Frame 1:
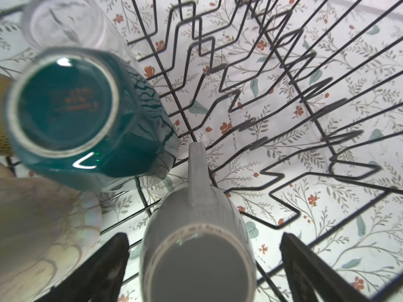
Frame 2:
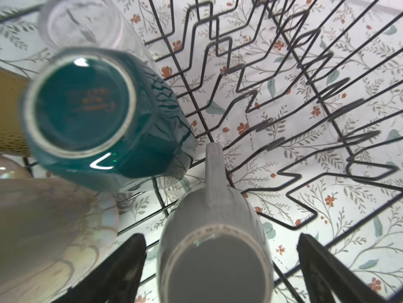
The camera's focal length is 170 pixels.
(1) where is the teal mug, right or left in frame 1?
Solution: left
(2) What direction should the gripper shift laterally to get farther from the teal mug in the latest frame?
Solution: right
